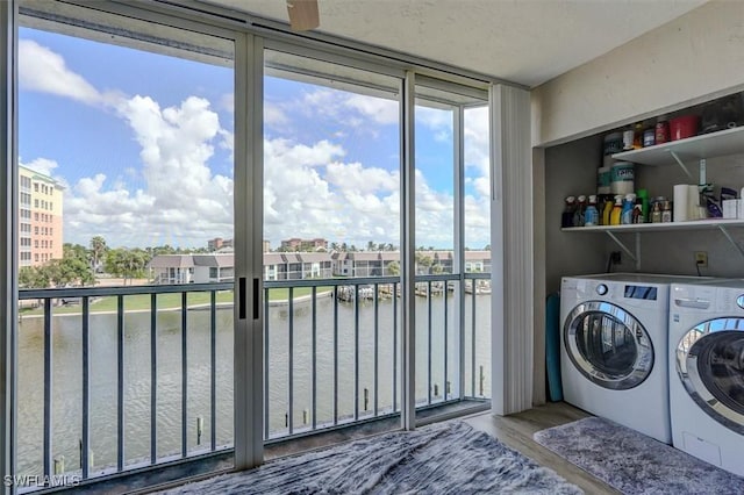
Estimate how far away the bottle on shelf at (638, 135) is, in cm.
255.5
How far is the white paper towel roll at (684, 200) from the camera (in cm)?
230.5
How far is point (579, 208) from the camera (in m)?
2.90
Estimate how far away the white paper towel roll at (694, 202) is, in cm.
229.5
